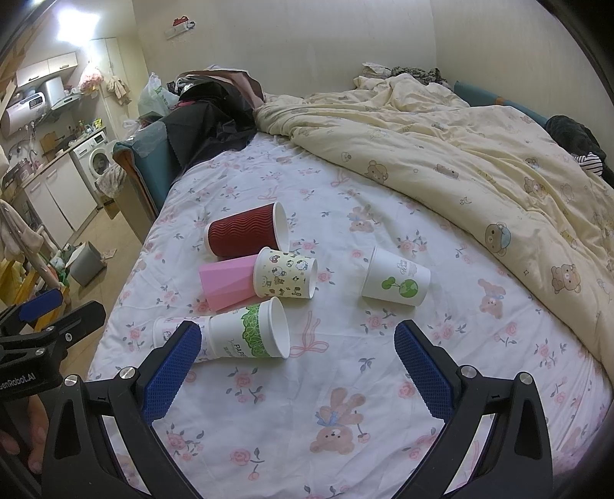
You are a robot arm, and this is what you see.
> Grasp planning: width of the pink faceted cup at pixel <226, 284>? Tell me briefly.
About 0.068 meters, judging by the image.
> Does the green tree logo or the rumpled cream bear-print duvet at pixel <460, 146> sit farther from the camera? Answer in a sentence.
The rumpled cream bear-print duvet is deeper.
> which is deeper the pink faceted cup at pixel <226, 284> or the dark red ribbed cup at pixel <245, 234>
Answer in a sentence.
The dark red ribbed cup lies farther out.
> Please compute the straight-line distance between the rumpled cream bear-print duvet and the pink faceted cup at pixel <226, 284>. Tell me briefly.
Around 0.693 meters, point to point.
